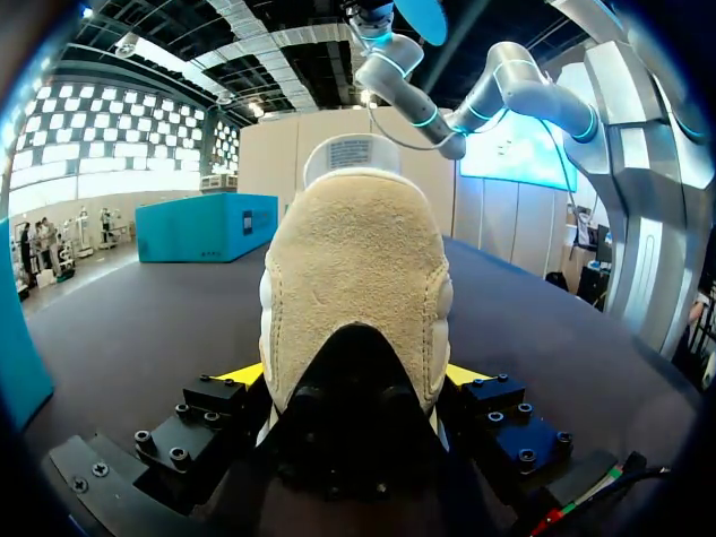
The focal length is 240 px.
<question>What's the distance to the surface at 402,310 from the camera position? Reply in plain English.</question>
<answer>The surface at 402,310 appears at a camera distance of 7.4 centimeters.</answer>
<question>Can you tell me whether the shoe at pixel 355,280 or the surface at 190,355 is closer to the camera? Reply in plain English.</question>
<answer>Between the shoe at pixel 355,280 and the surface at 190,355, the one closer to the camera is the shoe at pixel 355,280.</answer>
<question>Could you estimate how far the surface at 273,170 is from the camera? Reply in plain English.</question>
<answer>The surface at 273,170 has a depth from the camera of 234.8 centimeters.</answer>
